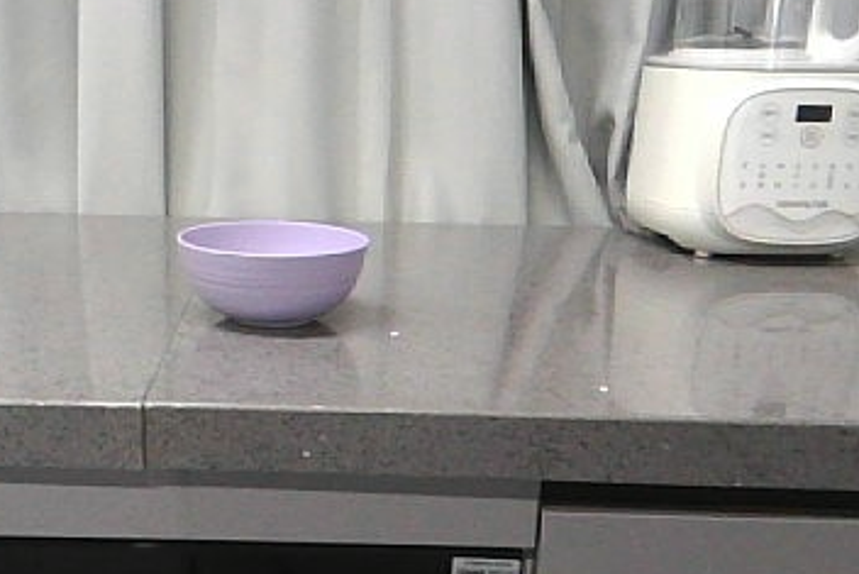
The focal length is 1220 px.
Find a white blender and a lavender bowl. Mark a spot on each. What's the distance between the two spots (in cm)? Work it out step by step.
White blender: at (769, 76), depth ≈ 104.7 cm
Lavender bowl: at (269, 272), depth ≈ 79.4 cm
Difference in the image plane ≈ 46.5 cm
Depth difference = 104.7 - 79.4 = 25.3 cm
Straight-line distance = √(difference in the image plane² + depth difference²) = √(46.5² + 25.3²) = 52.9 cm
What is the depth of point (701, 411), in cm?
68.6
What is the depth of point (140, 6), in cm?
122.8
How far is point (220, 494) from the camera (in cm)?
70.7
